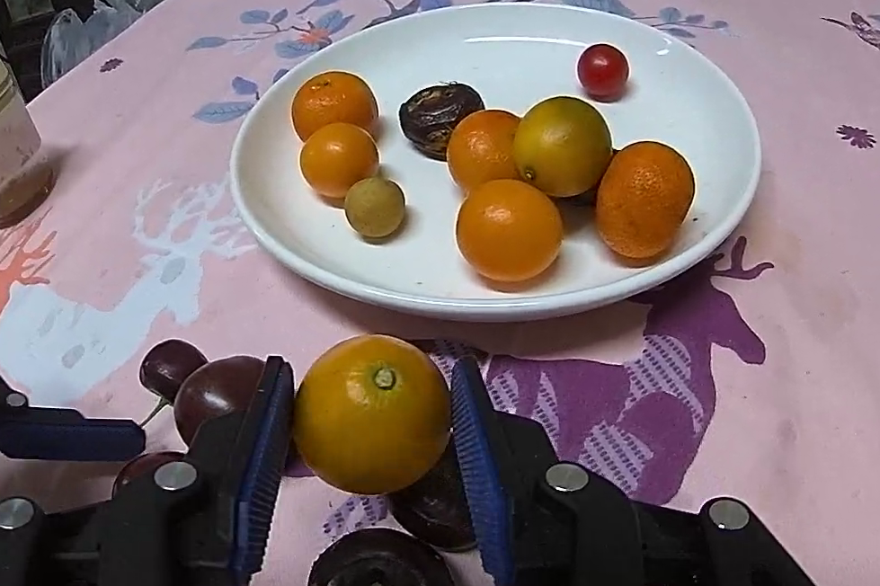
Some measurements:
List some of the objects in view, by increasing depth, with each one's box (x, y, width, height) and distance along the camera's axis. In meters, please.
- red cherry tomato: [578, 44, 51, 56], 0.275 m
- white oval plate: [230, 3, 531, 319], 0.327 m

